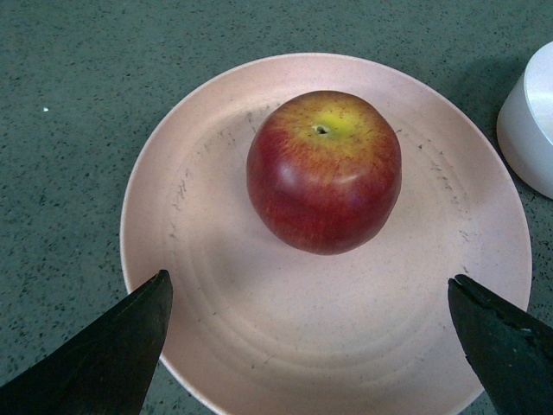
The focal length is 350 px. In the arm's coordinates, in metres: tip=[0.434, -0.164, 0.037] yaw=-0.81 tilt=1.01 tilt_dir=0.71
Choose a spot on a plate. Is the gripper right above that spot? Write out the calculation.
Plate: at (281, 328)
Going straight down, the gripper lands at: (276, 333)
Error right in the image ~ 0.003 m
Error up in the image ~ 0.001 m
Image right, in the arm's axes = (cos(yaw), sin(yaw)) = (cos(-0.81), sin(-0.81)) = (0.689, -0.724)
Image up, in the arm's axes = (-sin(yaw), cos(yaw)) = (0.724, 0.689)
Move = error right * image right + error up * image up = 0.003 * (0.689, -0.724) + 0.001 * (0.724, 0.689) = (0.003, -0.001) m
New position = tip + move = (0.434, -0.164) + (0.003, -0.001) = (0.437, -0.165) m
Length of the move = sqrt(0.003**2 + (-0.001)**2) = 0.003 m
Lined up (within 0.02 m)? 0.003 < 0.02, so yes
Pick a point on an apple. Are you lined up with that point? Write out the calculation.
Apple: at (323, 164)
Going straight down, the gripper lands at: (276, 333)
Error right in the image ~ 0.013 m
Error up in the image ~ 0.057 m
Image right, in the arm's axes = (cos(yaw), sin(yaw)) = (cos(-0.81), sin(-0.81)) = (0.689, -0.724)
Image up, in the arm's axes = (-sin(yaw), cos(yaw)) = (0.724, 0.689)
Move = error right * image right + error up * image up = 0.013 * (0.689, -0.724) + 0.057 * (0.724, 0.689) = (0.050, 0.030) m
New position = tip + move = (0.434, -0.164) + (0.050, 0.030) = (0.484, -0.134) m
Length of the move = sqrt(0.050**2 + 0.030**2) = 0.058 m
Lined up (within 0.02 m)? 0.058 >= 0.02, so no
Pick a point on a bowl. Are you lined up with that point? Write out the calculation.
Bowl: at (524, 120)
Going straight down, the gripper lands at: (276, 333)
Error right in the image ~ 0.146 m
Error up in the image ~ 0.118 m
Image right, in the arm's axes = (cos(yaw), sin(yaw)) = (cos(-0.81), sin(-0.81)) = (0.689, -0.724)
Image up, in the arm's axes = (-sin(yaw), cos(yaw)) = (0.724, 0.689)
Move = error right * image right + error up * image up = 0.146 * (0.689, -0.724) + 0.118 * (0.724, 0.689) = (0.186, -0.024) m
New position = tip + move = (0.434, -0.164) + (0.186, -0.024) = (0.620, -0.188) m
Length of the move = sqrt(0.186**2 + (-0.024)**2) = 0.188 m
Lined up (within 0.02 m)? 0.188 >= 0.02, so no
